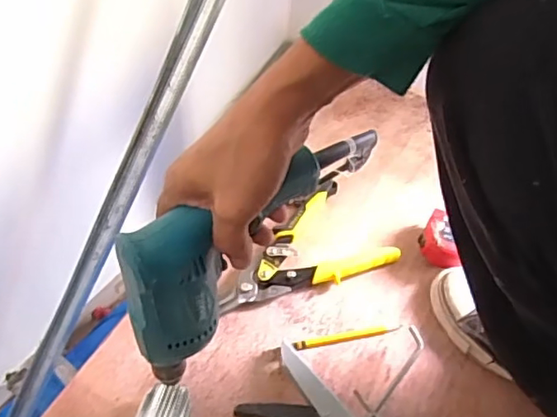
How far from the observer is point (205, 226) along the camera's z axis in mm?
425

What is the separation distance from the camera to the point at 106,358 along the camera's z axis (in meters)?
0.633

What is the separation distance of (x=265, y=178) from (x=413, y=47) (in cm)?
12.8

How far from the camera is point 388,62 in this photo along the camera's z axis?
0.373 metres

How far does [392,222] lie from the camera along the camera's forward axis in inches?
29.63

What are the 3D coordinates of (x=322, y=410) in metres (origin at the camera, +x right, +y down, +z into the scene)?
(0.045, 0.206, 0.588)

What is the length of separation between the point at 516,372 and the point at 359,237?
0.875 ft

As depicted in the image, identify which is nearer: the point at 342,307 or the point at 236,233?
the point at 236,233

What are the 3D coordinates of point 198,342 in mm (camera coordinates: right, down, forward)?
(-68, 114, 491)

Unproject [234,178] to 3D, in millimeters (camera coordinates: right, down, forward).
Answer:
(-30, -20, 393)

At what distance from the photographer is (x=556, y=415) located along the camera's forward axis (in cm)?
51.4

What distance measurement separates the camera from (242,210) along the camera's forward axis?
1.297 ft

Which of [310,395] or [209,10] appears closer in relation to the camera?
[310,395]

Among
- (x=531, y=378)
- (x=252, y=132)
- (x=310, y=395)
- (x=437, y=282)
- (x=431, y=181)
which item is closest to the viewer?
(x=252, y=132)

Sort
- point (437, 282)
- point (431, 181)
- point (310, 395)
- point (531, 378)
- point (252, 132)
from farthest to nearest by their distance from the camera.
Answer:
point (431, 181)
point (437, 282)
point (310, 395)
point (531, 378)
point (252, 132)

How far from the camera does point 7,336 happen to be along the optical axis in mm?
1180

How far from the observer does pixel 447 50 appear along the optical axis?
14.27 inches

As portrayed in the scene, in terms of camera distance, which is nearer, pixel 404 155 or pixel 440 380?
pixel 440 380

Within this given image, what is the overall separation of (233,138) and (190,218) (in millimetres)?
71

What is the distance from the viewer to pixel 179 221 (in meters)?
0.419

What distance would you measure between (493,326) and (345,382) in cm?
18.3

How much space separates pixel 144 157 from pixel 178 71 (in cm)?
15.0
